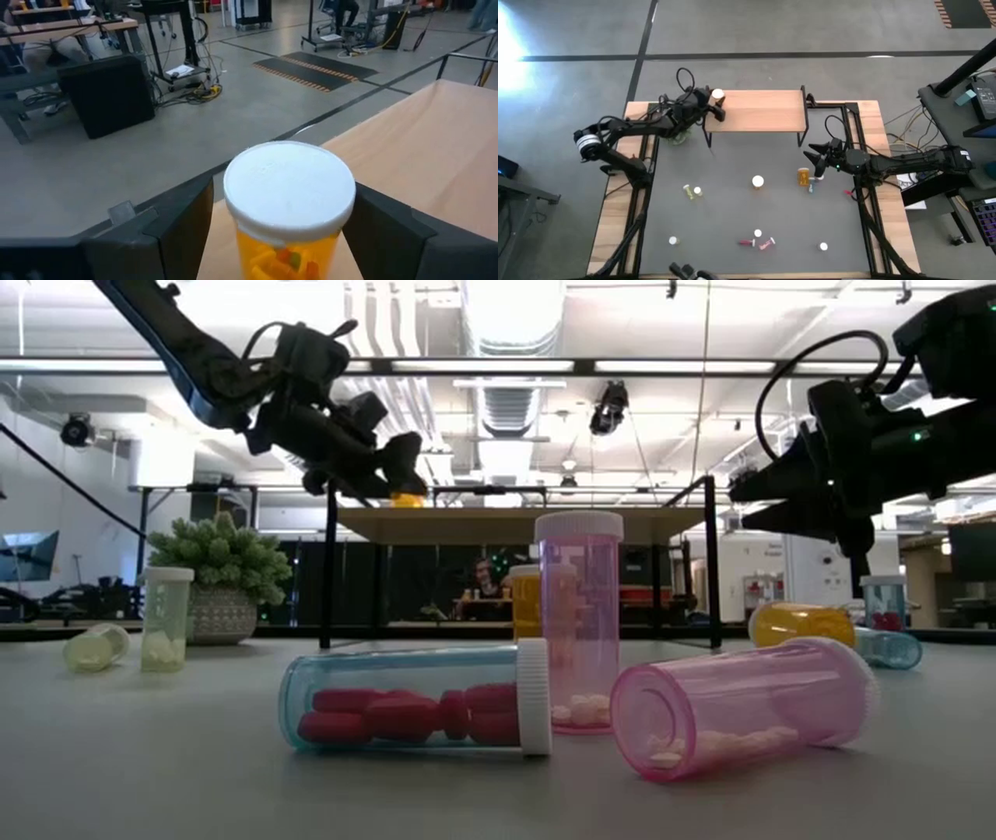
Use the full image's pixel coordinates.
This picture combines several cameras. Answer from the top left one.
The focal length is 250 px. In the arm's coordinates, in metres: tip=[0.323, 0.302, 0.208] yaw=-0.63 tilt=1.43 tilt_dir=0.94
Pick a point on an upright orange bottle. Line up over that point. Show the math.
Upright orange bottle: pixel (288, 214)
Where the gripper would land: (274, 186)
Gap right in the image ≈ 0.002 m
Gap up in the image ≈ -0.028 m
Image right, in the arm's axes = (cos(yaw), sin(yaw)) = (cos(-0.63), sin(-0.63)) = (0.808, -0.589)
Image up, in the arm's axes = (-sin(yaw), cos(yaw)) = (0.589, 0.808)
Move = gap right * image right + gap up * image up = 0.002 * (0.808, -0.589) + (-0.028) * (0.589, 0.808) = (-0.015, -0.024) m
New position = tip + move = (0.323, 0.302) + (-0.015, -0.024) = (0.308, 0.278) m
Length of the move = sqrt((-0.015)^2 + (-0.024)^2) = 0.028 m
Lined up already (within 0.02 m)? 0.028 >= 0.02, so no
